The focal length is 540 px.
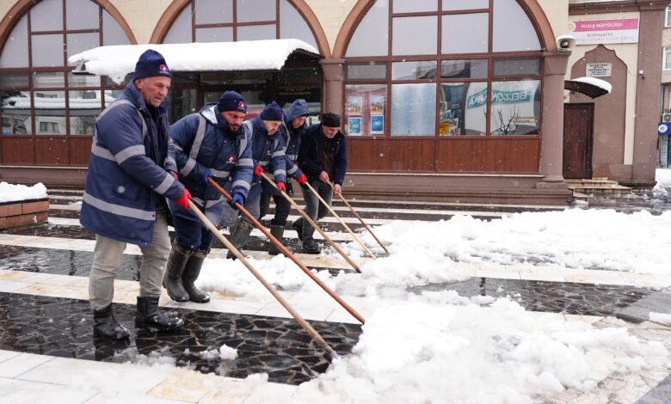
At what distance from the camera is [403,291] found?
4.81 m

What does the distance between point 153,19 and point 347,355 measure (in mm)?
13699

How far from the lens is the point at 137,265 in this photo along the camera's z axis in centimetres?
582

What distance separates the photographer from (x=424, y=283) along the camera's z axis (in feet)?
17.0

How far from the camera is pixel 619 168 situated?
60.6 feet

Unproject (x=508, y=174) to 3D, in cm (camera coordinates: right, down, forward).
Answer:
(424, -66, 1312)

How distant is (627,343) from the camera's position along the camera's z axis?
3.48 m

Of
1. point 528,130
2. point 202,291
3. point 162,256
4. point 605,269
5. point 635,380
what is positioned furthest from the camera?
point 528,130

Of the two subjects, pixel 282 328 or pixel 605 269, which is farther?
pixel 605 269

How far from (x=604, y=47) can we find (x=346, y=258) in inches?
664

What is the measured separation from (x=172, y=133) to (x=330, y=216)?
597 centimetres

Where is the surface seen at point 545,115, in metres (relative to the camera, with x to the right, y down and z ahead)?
(5.06, -2.08, 12.90)

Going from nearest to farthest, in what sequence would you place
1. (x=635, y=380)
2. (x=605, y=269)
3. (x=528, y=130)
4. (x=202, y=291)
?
(x=635, y=380) < (x=202, y=291) < (x=605, y=269) < (x=528, y=130)

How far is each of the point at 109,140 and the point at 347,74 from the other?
1109 centimetres

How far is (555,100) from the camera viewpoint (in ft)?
41.8

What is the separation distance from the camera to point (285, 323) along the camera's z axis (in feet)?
13.2

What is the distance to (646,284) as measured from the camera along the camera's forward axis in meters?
5.22

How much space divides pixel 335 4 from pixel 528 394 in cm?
1238

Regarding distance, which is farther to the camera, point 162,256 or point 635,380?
point 162,256

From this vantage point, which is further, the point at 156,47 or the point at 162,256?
the point at 156,47

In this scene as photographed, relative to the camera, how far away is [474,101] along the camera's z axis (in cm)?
1327

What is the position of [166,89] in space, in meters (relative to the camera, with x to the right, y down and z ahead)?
(-1.14, -0.76, 3.62)

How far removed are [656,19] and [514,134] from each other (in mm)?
8889
